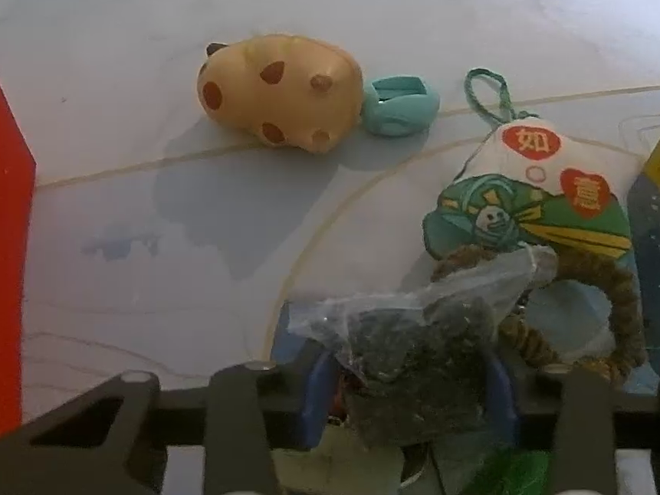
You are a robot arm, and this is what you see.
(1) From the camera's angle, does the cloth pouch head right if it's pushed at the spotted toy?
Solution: no
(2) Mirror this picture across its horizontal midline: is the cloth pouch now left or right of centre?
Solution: right
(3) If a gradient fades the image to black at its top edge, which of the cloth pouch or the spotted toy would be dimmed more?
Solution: the spotted toy
